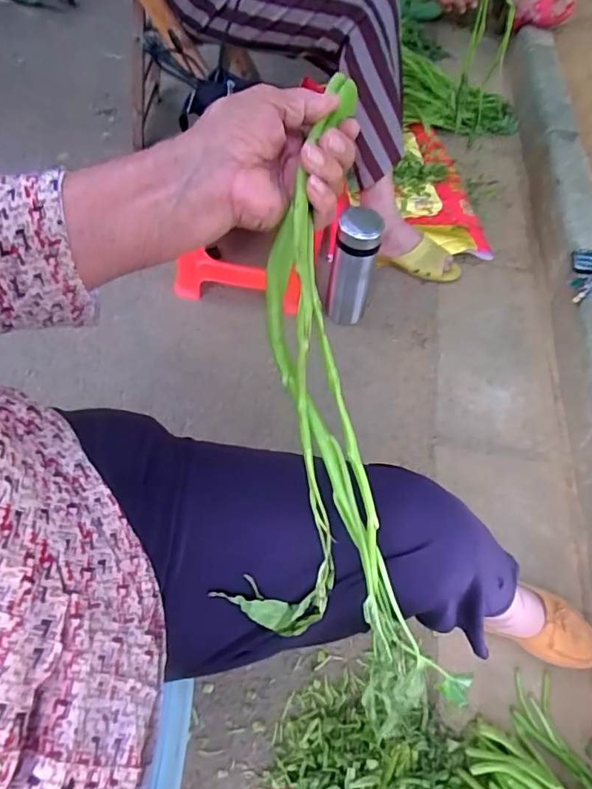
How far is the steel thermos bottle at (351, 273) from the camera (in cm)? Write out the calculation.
Edges: (364, 207), (342, 325)
Real size: about 23.0 cm
Size in pixels = sqrt((364 - 342)^2 + (325 - 207)^2) = 120 px
Focal length: about 520 px
Depth = focal length * real size / size in pixels = 520 * 23.0 / 120 = 99.7 cm
